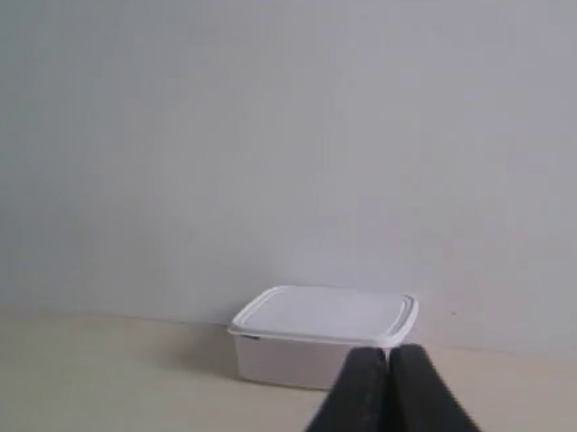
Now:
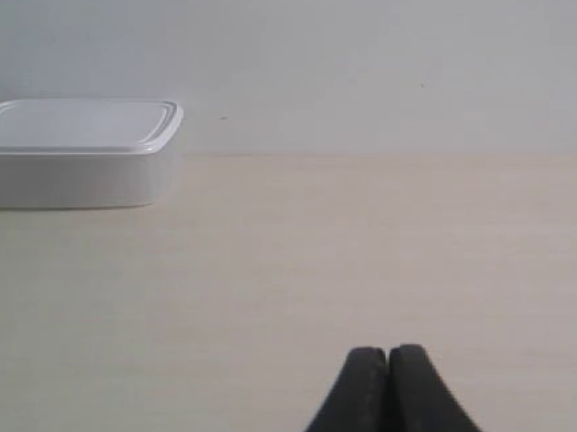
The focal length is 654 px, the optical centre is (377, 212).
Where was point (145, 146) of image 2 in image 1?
[387, 340]
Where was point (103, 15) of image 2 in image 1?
[361, 220]
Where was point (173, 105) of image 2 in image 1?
[411, 299]
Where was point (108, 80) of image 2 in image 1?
[358, 273]
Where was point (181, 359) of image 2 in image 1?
out of view
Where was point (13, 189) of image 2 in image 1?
[274, 367]
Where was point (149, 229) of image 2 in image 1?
hidden
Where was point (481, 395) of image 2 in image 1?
out of view
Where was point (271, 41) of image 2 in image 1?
[504, 247]
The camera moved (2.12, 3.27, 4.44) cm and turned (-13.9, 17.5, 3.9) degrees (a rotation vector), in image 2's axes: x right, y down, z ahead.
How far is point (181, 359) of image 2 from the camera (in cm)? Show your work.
Match in image 1: out of view, so can't triangulate
Depth by eye ~ 42.3 cm
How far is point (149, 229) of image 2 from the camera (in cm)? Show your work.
Match in image 1: hidden, so can't triangulate
Depth by eye ~ 56.7 cm
